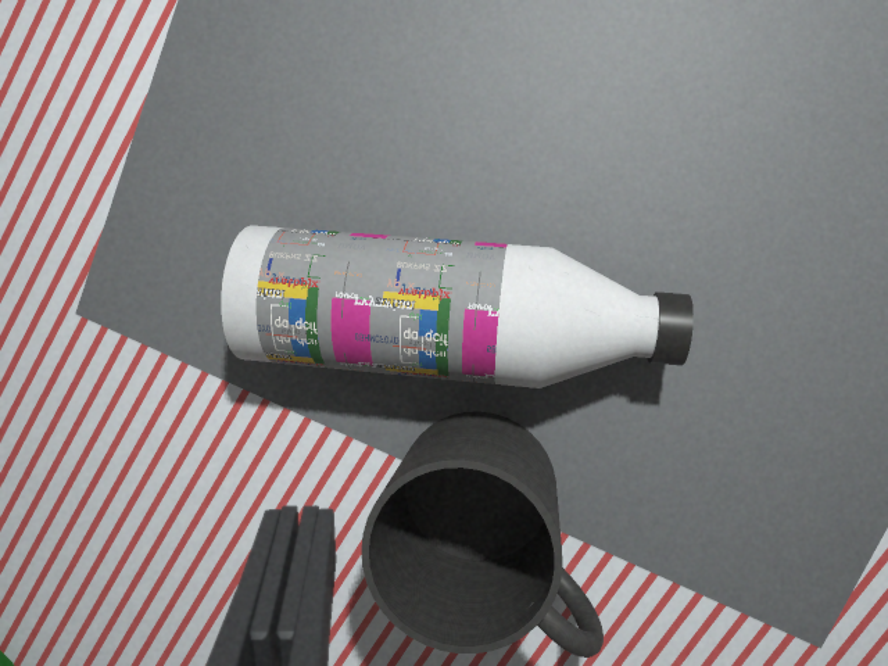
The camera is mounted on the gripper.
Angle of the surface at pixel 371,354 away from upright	51°
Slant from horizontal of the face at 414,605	90°
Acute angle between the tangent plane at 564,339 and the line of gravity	63°
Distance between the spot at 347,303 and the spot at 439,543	13.8 cm
